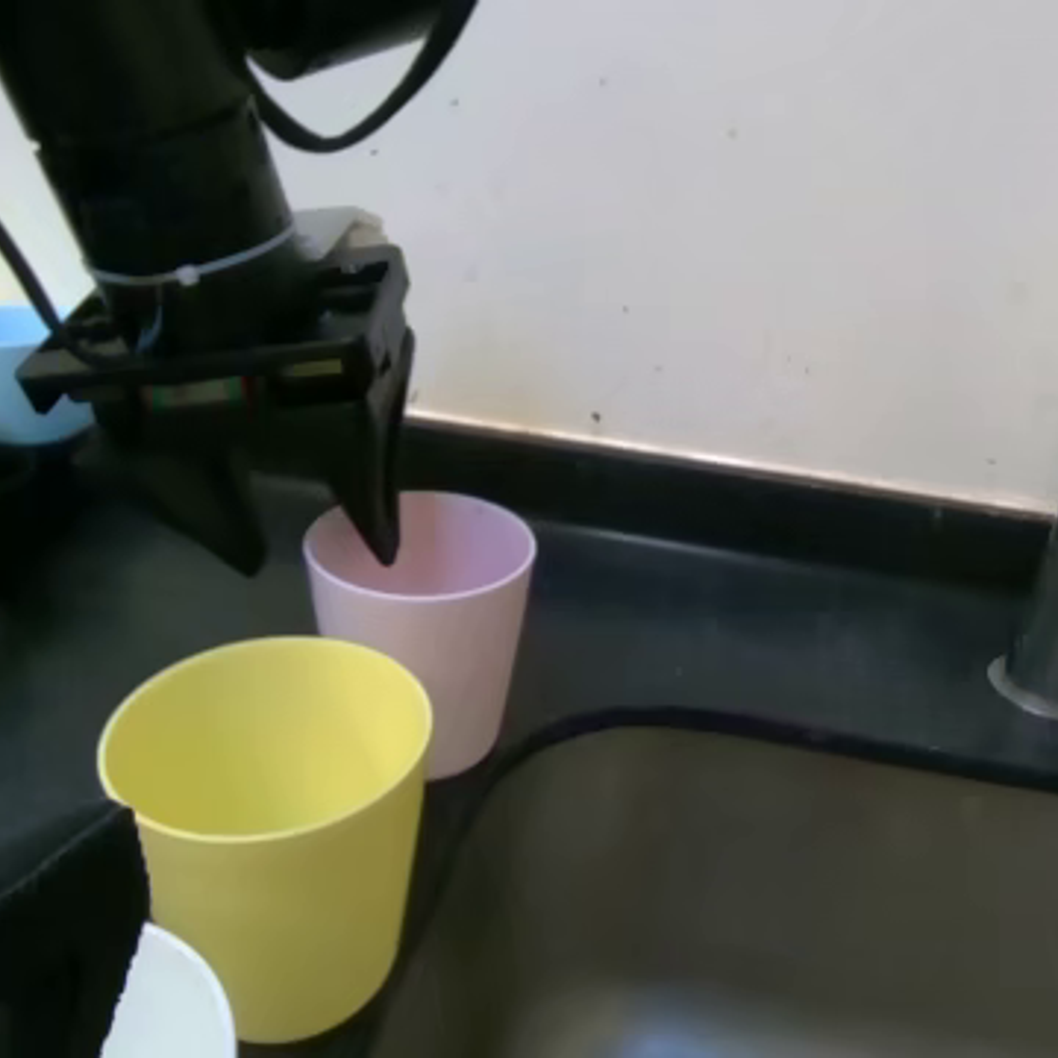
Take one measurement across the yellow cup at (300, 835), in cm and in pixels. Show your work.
Actual size ≈ 10.0 cm
Edges: (228, 643), (364, 1003)
Size in pixels = √((364 - 228)² + (1003 - 643)²) = 385 px
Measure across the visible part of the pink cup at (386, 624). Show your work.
Actual size ≈ 6.7 cm
Edges: (315, 611), (517, 649)
Size in pixels = √((517 - 315)² + (649 - 611)²) = 206 px
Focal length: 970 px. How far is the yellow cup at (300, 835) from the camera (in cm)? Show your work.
Depth = focal length × actual size / size in pixels = 970 × 10.0 / 385 = 25.2 cm
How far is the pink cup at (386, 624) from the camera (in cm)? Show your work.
Depth = focal length × actual size / size in pixels = 970 × 6.7 / 206 = 31.5 cm
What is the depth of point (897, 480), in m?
0.503
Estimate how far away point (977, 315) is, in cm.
46.3
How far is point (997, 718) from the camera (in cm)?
40.1
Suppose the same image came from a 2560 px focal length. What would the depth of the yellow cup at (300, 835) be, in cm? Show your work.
Depth = focal length × actual size / size in pixels = 2560 × 10.0 / 385 = 66.5 cm
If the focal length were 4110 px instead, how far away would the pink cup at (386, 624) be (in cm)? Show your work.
Depth = focal length × actual size / size in pixels = 4110 × 6.7 / 206 = 133.7 cm
